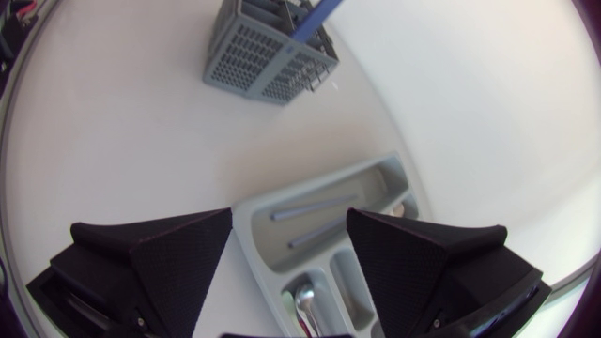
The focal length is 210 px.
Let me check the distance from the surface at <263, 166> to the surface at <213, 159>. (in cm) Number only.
6.5

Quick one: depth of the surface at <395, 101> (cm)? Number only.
64.1

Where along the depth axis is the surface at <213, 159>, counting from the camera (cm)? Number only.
23.0

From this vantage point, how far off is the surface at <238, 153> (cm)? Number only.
25.3

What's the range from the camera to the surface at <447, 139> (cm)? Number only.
53.8

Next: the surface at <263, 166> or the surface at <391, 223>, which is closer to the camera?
surface at <391, 223>

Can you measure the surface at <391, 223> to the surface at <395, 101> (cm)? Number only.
68.8

